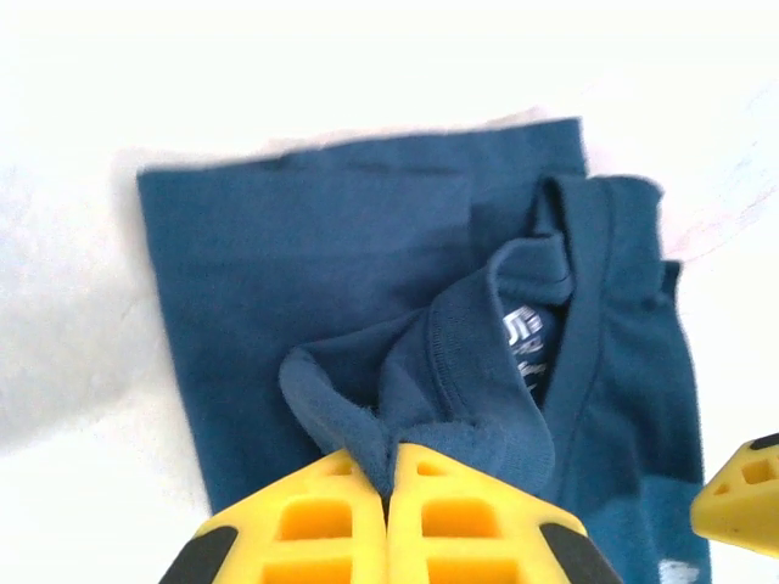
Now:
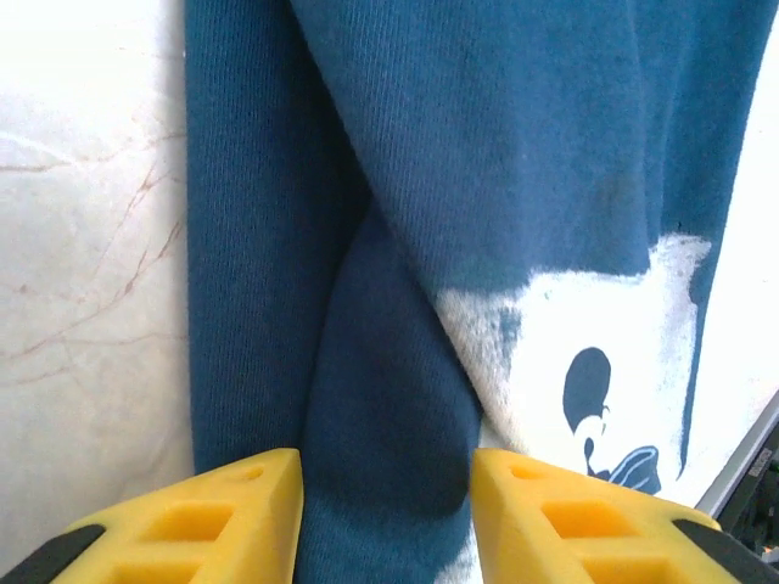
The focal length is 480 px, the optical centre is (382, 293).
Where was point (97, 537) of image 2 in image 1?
on the gripper
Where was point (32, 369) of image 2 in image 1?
out of view
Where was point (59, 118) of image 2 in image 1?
out of view
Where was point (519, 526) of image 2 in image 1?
on the gripper
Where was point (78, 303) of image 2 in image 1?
out of view
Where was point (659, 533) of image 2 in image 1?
on the gripper
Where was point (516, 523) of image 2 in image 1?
on the gripper
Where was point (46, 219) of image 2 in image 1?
out of view
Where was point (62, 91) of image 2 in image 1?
out of view
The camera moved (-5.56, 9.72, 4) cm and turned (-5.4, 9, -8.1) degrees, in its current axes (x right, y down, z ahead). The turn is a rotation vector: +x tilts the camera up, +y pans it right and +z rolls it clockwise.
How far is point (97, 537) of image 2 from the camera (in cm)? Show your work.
Same point in image 1: it moves with the camera, so can't triangulate
Depth ~ 6.1 cm
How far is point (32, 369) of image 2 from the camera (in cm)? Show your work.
Same point in image 1: out of view, so can't triangulate
Depth ~ 7.6 cm
